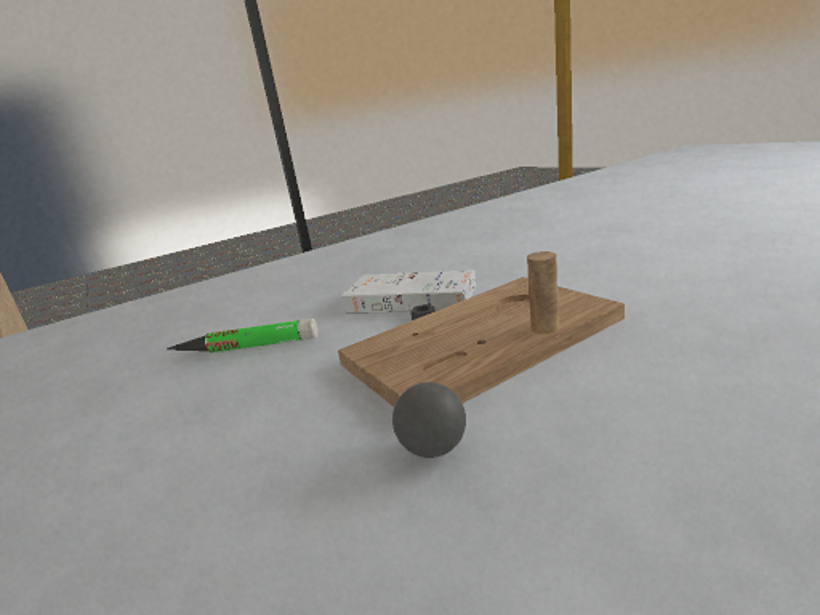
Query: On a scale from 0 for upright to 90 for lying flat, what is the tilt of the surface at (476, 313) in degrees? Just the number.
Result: 90
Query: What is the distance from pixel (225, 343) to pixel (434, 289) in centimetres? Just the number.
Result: 19.4
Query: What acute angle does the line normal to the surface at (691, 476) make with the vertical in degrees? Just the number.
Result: 0
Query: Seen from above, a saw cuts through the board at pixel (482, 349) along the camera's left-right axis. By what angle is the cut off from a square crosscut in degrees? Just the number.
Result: 60
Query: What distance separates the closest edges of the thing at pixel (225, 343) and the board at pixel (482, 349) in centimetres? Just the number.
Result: 5.9
